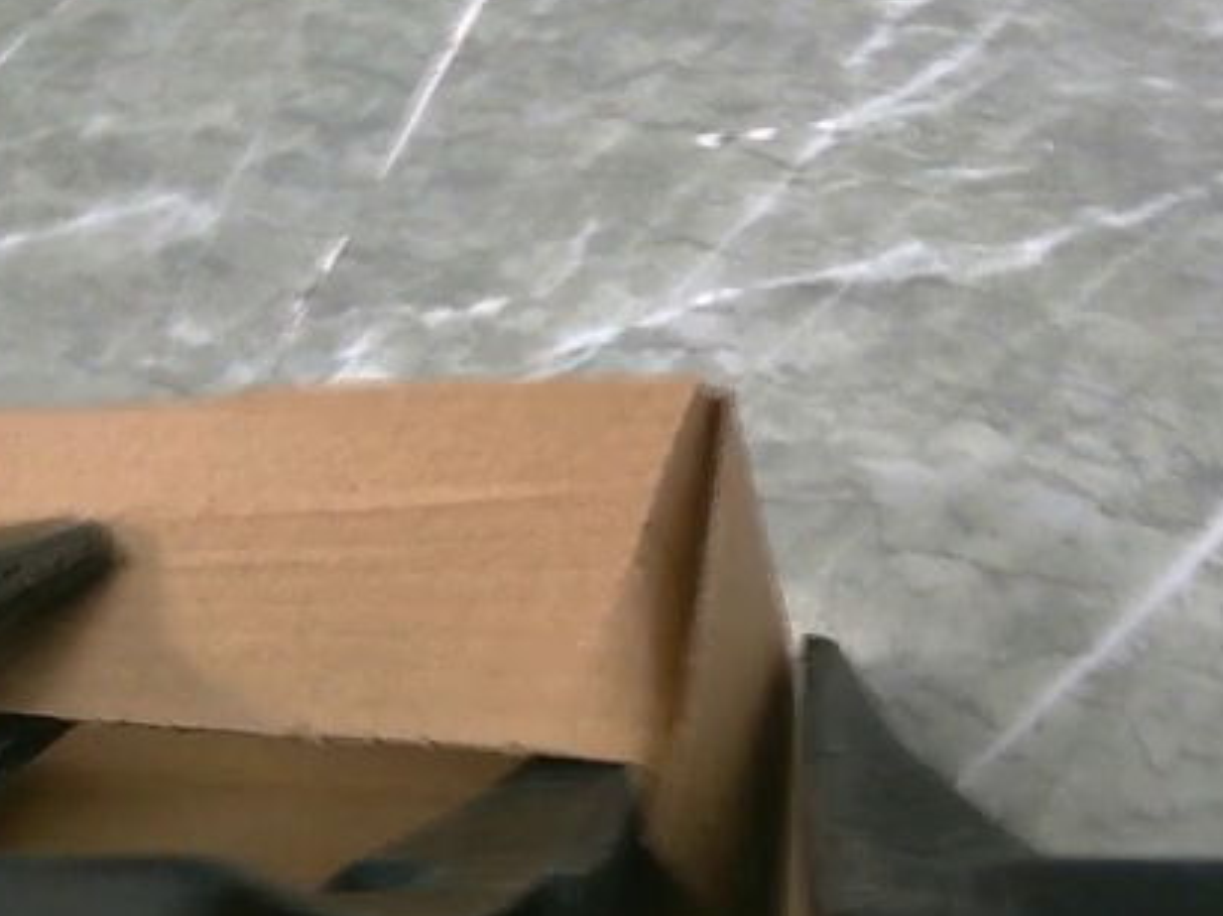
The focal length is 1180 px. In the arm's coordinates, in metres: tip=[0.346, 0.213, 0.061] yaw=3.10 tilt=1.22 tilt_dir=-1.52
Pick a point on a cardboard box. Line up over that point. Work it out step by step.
Cardboard box: pixel (388, 593)
Going straight down, the gripper lands at: (747, 664)
Error right in the picture: about -0.024 m
Error up in the picture: about -0.002 m
Picture right, in the arm's axes = (cos(yaw), sin(yaw)) = (cos(3.10), sin(3.10)) = (-0.999, 0.042)
Picture up, in the arm's axes = (-sin(yaw), cos(yaw)) = (-0.042, -0.999)
Move = error right * picture right + error up * picture up = -0.024 * (-0.999, 0.042) + (-0.002) * (-0.042, -0.999) = (0.024, 0.001) m
New position = tip + move = (0.346, 0.213) + (0.024, 0.001) = (0.370, 0.214) m
Distance to move = sqrt(0.024^2 + 0.001^2) = 0.024 m
Lined up before moving (within 0.02 m)? 0.024 >= 0.02, so no
